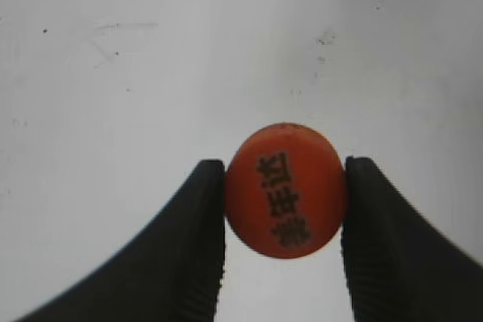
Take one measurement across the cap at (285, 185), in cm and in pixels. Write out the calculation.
True size ≈ 3.1 cm
Edge pixels: (285, 123), (285, 258)
Size in pixels = 258 - 123 = 135 px
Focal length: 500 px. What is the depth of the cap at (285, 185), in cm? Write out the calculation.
Distance = focal length × true size / size in pixels = 500 × 3.1 / 135 = 11.5 cm
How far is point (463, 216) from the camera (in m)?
0.214
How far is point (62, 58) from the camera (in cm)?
23.4
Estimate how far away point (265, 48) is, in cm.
22.2
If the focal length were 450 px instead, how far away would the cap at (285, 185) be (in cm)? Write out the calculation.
Distance = focal length × true size / size in pixels = 450 × 3.1 / 135 = 10.3 cm
